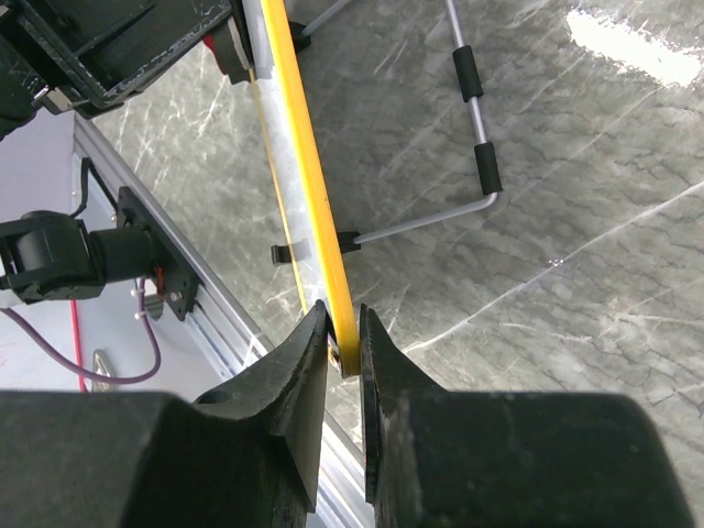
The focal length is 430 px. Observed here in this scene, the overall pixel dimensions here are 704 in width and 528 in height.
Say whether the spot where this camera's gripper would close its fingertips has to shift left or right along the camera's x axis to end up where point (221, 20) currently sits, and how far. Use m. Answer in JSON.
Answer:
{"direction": "left", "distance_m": 0.066}

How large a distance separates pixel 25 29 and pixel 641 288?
0.304 meters

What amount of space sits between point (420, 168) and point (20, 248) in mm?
387

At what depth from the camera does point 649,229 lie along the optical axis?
0.615 feet

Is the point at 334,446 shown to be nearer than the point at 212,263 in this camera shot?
Yes

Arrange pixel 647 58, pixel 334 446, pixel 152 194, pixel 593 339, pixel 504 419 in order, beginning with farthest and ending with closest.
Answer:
1. pixel 152 194
2. pixel 334 446
3. pixel 593 339
4. pixel 647 58
5. pixel 504 419

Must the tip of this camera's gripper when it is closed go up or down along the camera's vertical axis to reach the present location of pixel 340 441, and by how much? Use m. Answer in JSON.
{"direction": "down", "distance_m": 0.130}

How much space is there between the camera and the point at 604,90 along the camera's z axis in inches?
7.48

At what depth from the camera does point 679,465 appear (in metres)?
0.194

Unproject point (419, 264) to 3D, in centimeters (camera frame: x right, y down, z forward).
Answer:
(3.7, 0.2, 27.2)

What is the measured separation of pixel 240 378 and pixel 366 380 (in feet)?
0.082

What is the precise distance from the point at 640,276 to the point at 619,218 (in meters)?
0.028

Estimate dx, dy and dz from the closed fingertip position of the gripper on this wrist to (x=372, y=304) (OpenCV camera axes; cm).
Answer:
(1.3, 1.1, 15.7)

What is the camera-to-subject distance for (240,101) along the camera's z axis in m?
0.369

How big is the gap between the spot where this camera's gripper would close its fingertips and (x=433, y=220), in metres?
0.128

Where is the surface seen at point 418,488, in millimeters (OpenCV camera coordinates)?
(4, 16, 30)

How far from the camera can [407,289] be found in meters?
0.282

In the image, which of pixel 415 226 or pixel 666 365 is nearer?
pixel 666 365

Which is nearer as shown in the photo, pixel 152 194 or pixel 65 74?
pixel 65 74

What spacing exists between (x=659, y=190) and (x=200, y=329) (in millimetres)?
445

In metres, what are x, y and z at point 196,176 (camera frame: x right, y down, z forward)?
(-0.168, -0.087, 0.441)

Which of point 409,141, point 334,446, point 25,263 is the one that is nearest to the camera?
point 409,141

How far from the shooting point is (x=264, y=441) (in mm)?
54

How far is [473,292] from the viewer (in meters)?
0.250

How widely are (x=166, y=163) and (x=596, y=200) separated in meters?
0.437

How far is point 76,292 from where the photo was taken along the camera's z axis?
44.4 cm

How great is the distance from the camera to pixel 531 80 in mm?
209
